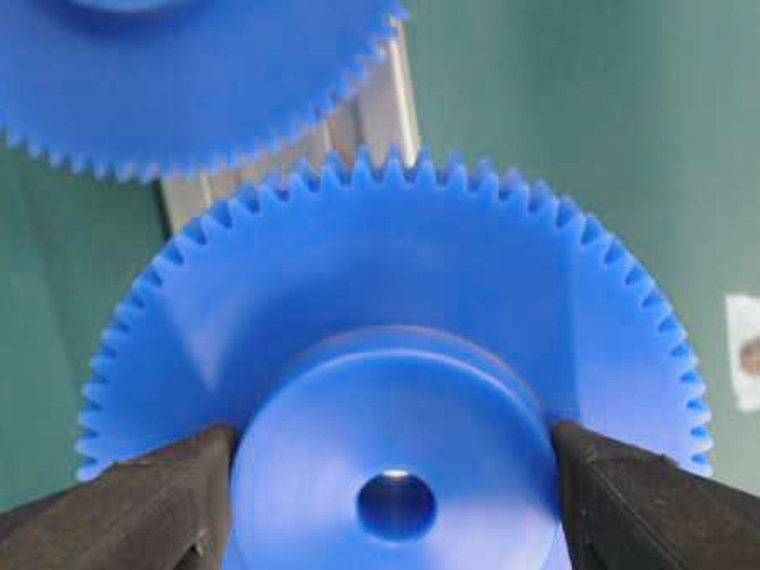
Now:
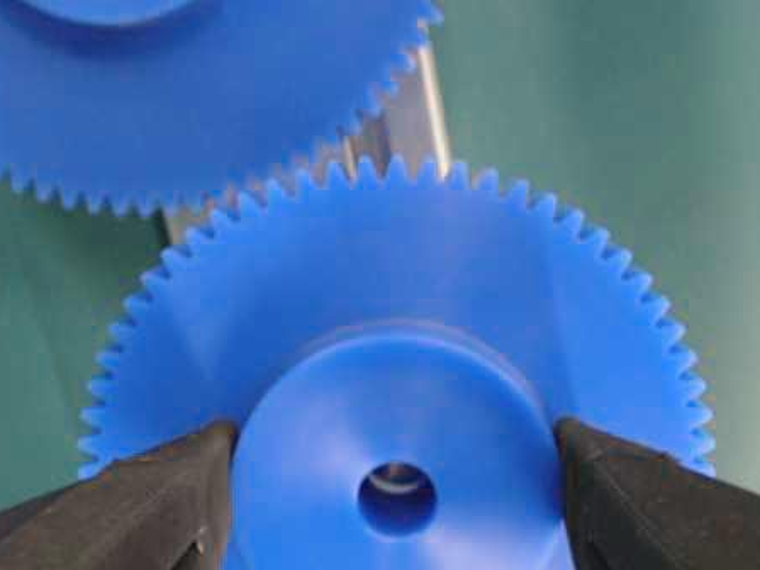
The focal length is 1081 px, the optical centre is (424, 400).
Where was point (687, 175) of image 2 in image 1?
[633, 170]
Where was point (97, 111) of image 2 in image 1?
[105, 87]
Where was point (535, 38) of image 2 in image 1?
[498, 42]
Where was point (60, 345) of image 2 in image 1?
[63, 304]
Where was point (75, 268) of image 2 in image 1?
[80, 235]
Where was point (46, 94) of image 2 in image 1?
[61, 70]
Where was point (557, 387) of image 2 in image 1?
moved
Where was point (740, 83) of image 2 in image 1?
[681, 89]
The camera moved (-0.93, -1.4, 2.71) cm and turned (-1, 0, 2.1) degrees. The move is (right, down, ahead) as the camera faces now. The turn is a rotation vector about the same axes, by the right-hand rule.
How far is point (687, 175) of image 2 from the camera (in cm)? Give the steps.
In image 1: (633, 170)
Lens distortion: small
Without the rotation = (633, 170) rotated by (1, 0, -2.1) degrees = (625, 143)
Shift in x = 625 - 687 = -62 px
Pixels from centre = 625 - 424 = 201 px
Depth = (focal length * move right - pixels from centre * move ahead) / shift = (1081 * (-0.93) - 201 * 2.71) / (-62) = (-1005.33 - 544.71) / (-62) = -1550.04 / (-62) = 25.0 cm
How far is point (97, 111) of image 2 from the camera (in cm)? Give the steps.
In image 1: (105, 87)
Lens distortion: small
Without the rotation = (105, 87) rotated by (1, 0, -2.1) degrees = (92, 78)
Shift in y = 78 - 111 = -33 px
Pixels from centre = 78 - 400 = -322 px
Depth = (focal length * move down - pixels from centre * move ahead) / shift = (1081 * (-1.4) - (-322) * 2.71) / (-33) = (-1513.4 - (-872.62)) / (-33) = -640.78 / (-33) = 19.4 cm
